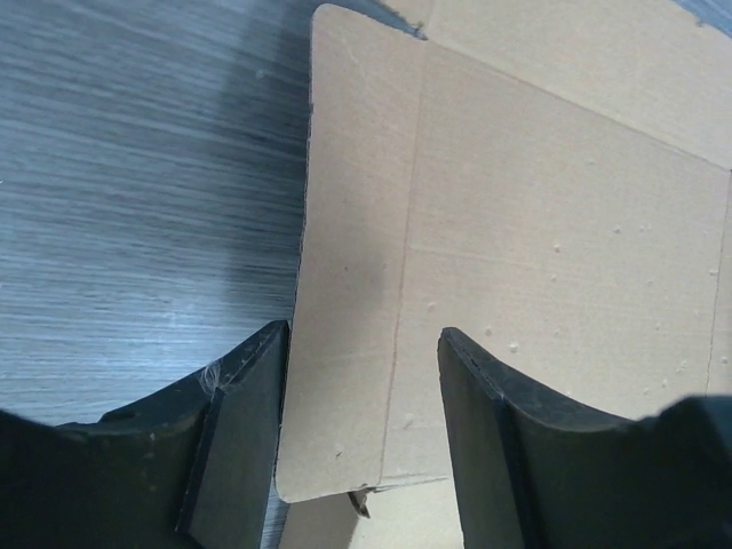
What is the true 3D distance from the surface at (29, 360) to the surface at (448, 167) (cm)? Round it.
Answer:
18 centimetres
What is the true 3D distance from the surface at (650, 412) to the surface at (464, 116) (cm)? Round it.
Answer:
21 centimetres
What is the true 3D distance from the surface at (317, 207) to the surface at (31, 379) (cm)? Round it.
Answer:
12 centimetres
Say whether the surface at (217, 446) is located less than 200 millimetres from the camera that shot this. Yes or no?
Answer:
yes
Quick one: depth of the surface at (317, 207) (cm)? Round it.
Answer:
16 centimetres
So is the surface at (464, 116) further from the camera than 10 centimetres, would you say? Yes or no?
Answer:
yes
